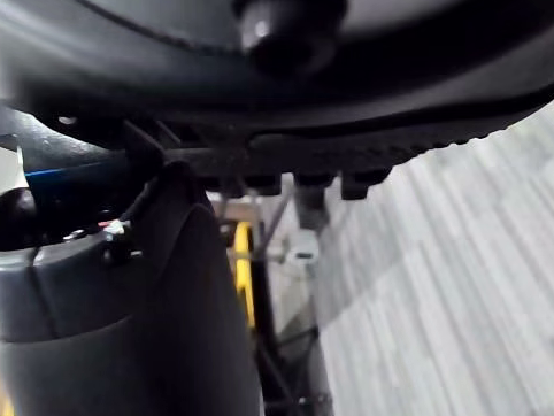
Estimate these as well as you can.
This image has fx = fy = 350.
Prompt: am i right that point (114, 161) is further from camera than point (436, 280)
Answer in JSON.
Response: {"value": false}

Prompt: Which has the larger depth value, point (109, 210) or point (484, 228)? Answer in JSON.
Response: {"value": "point (484, 228)"}

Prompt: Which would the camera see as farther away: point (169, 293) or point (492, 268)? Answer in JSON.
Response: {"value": "point (492, 268)"}

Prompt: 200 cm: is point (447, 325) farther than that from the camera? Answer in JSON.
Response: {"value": false}

